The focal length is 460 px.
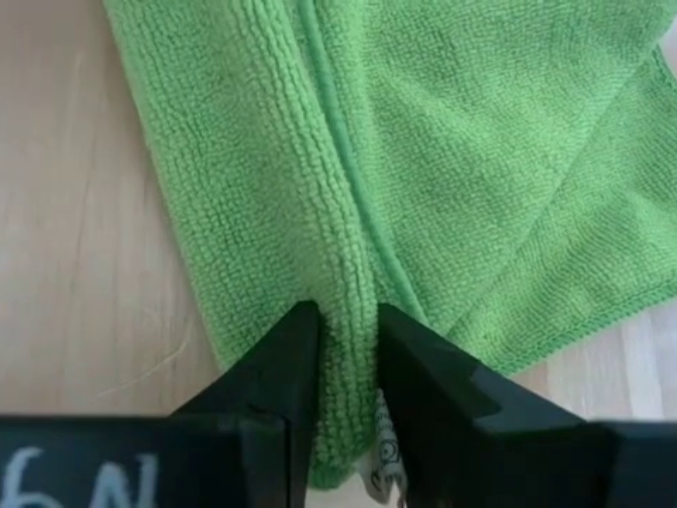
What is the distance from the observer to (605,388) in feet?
0.489

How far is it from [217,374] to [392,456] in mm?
46

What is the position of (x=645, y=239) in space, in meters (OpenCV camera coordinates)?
(0.098, -0.005, 0.153)

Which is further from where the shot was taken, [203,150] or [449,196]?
[449,196]

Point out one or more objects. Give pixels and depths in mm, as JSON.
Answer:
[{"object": "white tag", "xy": [382, 459], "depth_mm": 89}]

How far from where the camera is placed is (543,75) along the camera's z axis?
158 millimetres

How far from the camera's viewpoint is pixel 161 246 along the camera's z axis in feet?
0.366

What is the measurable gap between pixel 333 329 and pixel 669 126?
15.3 centimetres

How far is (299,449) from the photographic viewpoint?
7.1cm

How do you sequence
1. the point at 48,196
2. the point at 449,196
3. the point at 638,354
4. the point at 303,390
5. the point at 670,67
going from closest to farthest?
the point at 303,390
the point at 48,196
the point at 449,196
the point at 638,354
the point at 670,67

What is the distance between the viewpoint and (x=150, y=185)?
11.3 cm

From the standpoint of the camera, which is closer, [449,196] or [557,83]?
[449,196]

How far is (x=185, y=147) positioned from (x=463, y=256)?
0.260ft

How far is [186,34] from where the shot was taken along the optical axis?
11.4cm

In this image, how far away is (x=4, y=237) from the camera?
3.94 inches

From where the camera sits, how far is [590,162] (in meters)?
0.159

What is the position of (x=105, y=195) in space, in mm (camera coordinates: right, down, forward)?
(-59, -15, 109)
